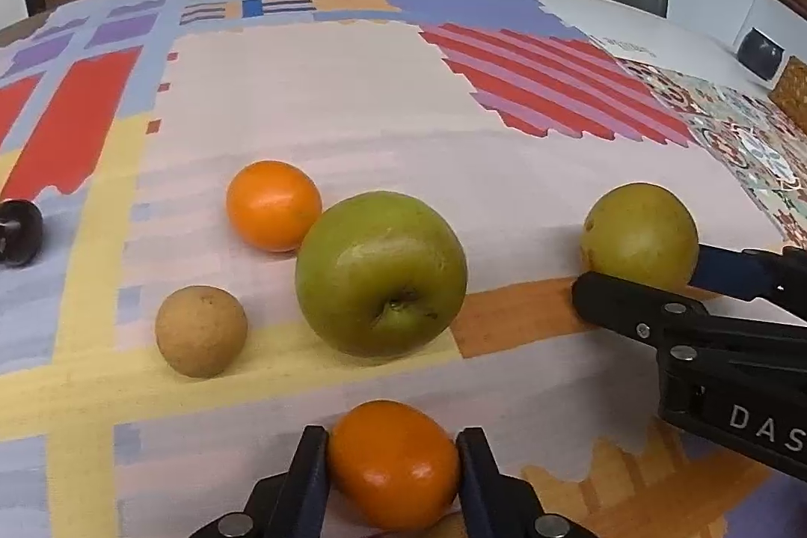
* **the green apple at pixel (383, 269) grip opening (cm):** 4.7
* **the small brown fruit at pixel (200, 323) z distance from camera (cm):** 12.1
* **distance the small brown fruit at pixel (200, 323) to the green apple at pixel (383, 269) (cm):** 5.3
